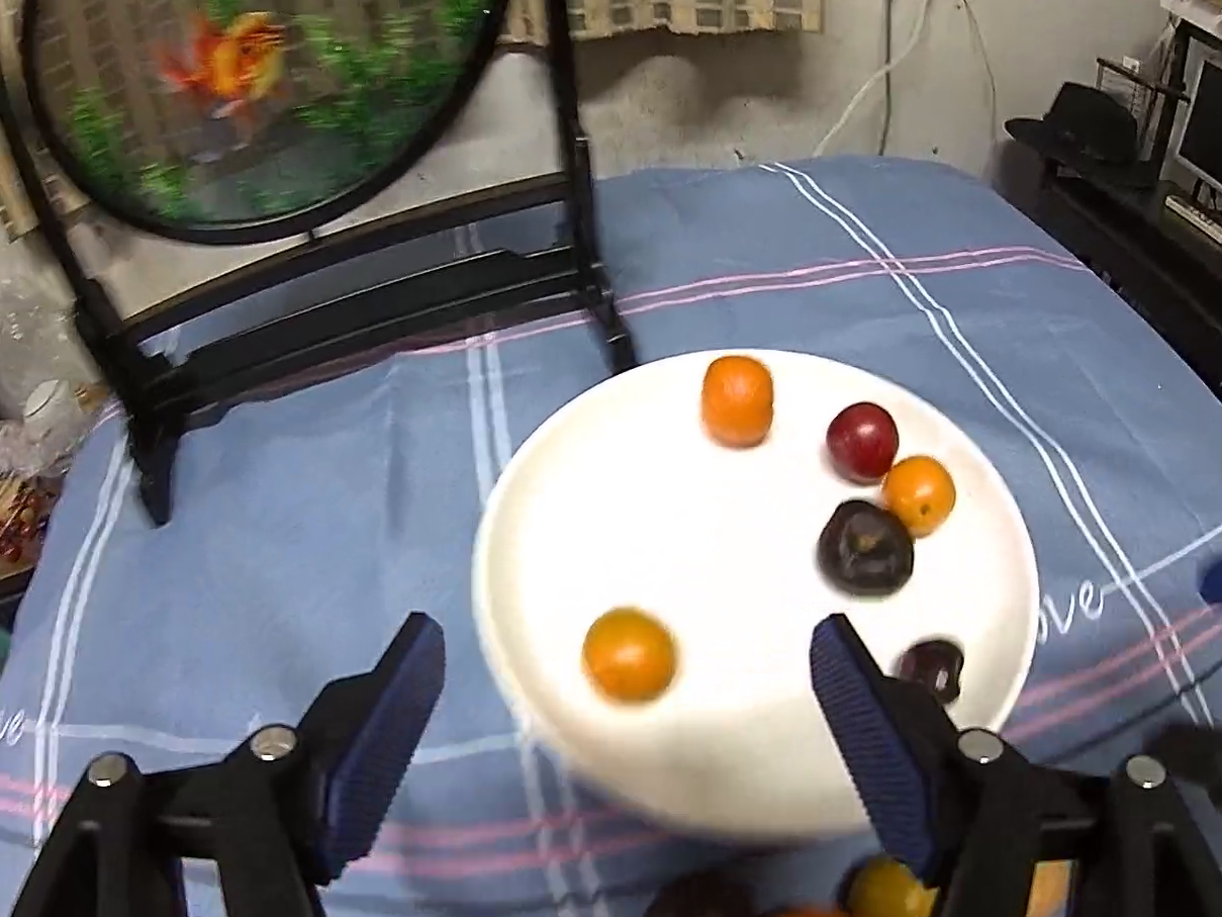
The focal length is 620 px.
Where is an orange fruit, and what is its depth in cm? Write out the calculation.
Pixel: (630, 655)
Endpoints: (581, 656), (678, 656)
Size in the image = 678 - 581 = 97 px
Physical size ~ 3.7 cm
Distance from the camera = focal length * physical size / size in the image = 620 * 3.7 / 97 = 23.6 cm
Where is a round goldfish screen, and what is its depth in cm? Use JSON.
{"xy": [260, 19], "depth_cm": 22.5}
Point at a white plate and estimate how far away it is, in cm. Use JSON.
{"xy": [676, 524], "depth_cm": 30.2}
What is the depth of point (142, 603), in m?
0.284
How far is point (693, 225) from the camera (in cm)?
48.3
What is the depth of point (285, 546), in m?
0.309
